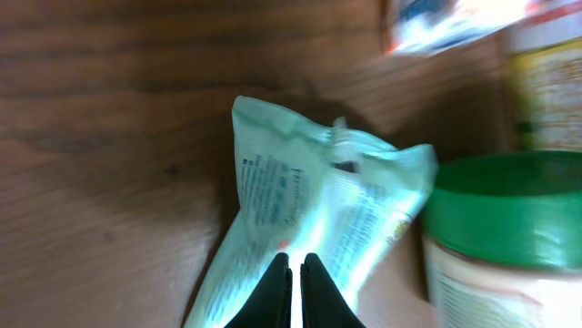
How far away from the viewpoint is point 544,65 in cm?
12.9

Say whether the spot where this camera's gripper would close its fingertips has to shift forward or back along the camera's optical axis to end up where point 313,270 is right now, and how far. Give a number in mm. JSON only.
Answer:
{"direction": "back", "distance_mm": 19}

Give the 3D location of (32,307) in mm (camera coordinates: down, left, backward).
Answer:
(58, 106, -119)

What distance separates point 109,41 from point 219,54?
0.04 m

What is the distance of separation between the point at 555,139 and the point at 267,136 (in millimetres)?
129

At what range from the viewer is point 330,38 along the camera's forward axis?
0.13 meters

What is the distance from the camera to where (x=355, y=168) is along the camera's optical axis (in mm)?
121

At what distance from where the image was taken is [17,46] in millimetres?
106

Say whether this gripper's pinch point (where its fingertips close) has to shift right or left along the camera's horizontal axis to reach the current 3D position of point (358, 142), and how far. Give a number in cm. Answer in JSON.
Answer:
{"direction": "right", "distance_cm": 2.9}

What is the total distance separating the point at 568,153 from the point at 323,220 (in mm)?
106

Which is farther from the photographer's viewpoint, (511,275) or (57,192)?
(57,192)

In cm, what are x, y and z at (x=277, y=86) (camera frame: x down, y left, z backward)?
(-3.3, 0.7, -12.5)

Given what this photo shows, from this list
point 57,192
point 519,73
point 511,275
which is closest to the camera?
point 511,275

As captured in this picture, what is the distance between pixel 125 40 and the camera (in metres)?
0.11

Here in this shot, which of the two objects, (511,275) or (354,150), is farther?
(354,150)

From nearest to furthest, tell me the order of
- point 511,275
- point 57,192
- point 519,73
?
point 511,275
point 57,192
point 519,73

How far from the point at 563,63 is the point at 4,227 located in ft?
0.77

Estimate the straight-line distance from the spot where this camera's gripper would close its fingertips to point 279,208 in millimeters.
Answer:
29

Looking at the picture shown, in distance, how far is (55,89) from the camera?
110 millimetres

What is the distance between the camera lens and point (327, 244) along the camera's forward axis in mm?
119

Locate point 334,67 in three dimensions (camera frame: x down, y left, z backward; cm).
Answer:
(-4.2, -1.8, -12.8)

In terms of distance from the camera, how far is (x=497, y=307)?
9.8 cm

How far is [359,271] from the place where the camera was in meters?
0.12

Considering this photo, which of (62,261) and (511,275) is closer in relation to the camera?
(511,275)

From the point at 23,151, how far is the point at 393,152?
148 mm

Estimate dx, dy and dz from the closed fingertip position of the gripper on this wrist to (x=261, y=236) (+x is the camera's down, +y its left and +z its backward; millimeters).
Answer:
(-4, 12, -25)

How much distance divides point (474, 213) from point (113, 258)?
0.14 metres
